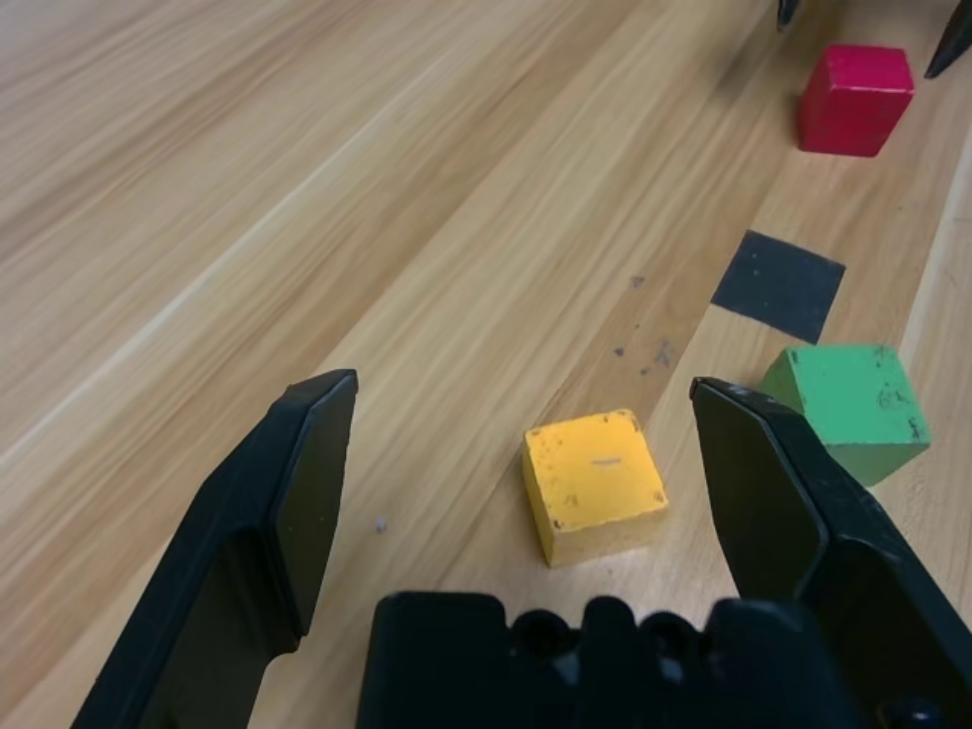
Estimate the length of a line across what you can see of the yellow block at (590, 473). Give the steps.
Real size ≈ 4.9 cm
Opposite edges: (577, 418), (611, 553)
Size in the image = √((611 − 577)² + (553 − 418)²) = 139 px
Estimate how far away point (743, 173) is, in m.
0.318
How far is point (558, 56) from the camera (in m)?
0.384
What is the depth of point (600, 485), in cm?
18.9
